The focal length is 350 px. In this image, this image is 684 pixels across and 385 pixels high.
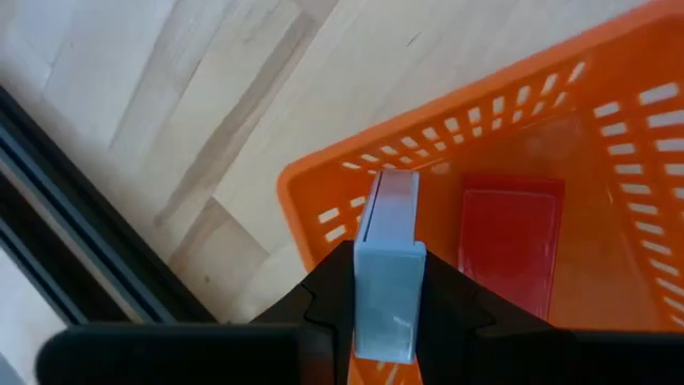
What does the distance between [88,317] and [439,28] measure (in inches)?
9.90

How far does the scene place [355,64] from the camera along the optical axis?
15.4cm

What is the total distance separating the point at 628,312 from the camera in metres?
0.13

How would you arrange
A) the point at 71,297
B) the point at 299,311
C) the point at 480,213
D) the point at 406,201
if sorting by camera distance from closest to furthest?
the point at 299,311 < the point at 406,201 < the point at 480,213 < the point at 71,297

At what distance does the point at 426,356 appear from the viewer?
0.260 feet

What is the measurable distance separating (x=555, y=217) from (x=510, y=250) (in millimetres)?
19

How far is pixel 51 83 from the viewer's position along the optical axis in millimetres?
216

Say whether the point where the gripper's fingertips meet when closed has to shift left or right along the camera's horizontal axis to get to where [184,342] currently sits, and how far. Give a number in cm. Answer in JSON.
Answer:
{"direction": "left", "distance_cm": 2.7}

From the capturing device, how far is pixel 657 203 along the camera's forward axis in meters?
0.12

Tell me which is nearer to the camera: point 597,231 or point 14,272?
point 597,231

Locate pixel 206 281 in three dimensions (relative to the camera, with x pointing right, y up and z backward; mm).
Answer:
(-79, -49, -198)

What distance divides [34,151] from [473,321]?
0.872 ft

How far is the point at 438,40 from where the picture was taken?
0.466 feet

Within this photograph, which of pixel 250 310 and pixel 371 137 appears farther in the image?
pixel 250 310

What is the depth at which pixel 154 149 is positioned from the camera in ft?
0.65

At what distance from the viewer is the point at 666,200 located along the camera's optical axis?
120 millimetres

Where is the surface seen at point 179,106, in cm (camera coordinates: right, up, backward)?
(-9.1, 4.9, -18.8)

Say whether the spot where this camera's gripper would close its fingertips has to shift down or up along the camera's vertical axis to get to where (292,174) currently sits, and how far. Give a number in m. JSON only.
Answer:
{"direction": "up", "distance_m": 0.025}

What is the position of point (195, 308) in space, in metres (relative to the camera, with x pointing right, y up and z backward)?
(-0.086, -0.065, -0.198)

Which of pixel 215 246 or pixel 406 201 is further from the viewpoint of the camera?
pixel 215 246

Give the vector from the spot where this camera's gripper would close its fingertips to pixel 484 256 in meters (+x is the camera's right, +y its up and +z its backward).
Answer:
(0.042, -0.003, -0.019)

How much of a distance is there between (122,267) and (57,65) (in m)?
0.13

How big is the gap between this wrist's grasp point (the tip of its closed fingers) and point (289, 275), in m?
0.08

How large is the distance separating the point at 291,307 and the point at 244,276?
13.4cm

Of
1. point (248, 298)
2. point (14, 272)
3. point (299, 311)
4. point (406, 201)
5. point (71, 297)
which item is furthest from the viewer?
point (14, 272)

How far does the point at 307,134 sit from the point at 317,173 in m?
0.07

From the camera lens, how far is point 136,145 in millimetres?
201
